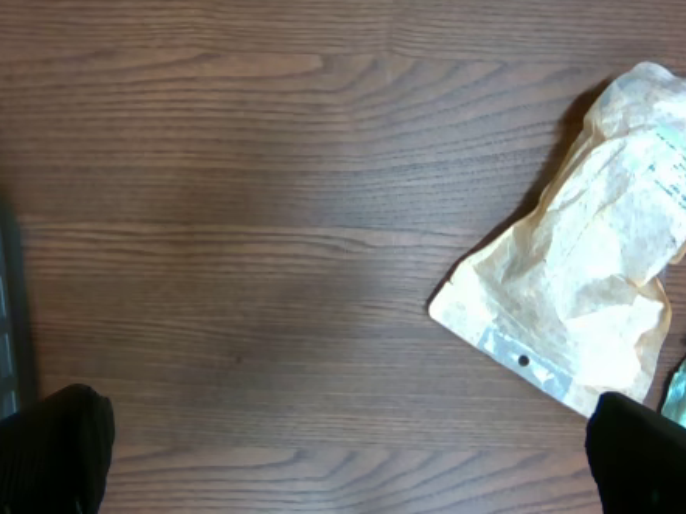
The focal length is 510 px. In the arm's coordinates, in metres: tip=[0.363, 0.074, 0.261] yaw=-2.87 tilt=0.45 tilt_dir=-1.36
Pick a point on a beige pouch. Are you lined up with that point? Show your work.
Beige pouch: pixel (551, 298)
Where the gripper would land: (332, 280)
Offset right in the image ≈ 0.144 m
Offset up in the image ≈ -0.008 m
Image right, in the arm's axes = (cos(yaw), sin(yaw)) = (cos(-2.87), sin(-2.87)) = (-0.963, -0.268)
Image up, in the arm's axes = (-sin(yaw), cos(yaw)) = (0.268, -0.963)
Move = offset right × image right + offset up × image up = 0.144 × (-0.963, -0.268) + (-0.008) × (0.268, -0.963) = (-0.141, -0.031) m
Target = tip + move = (0.363, 0.074) + (-0.141, -0.031) = (0.222, 0.043) m
Distance to move = √((-0.141)² + (-0.031)²) = 0.144 m
Lined up (within 0.02 m)? 0.144 ≥ 0.02, so no
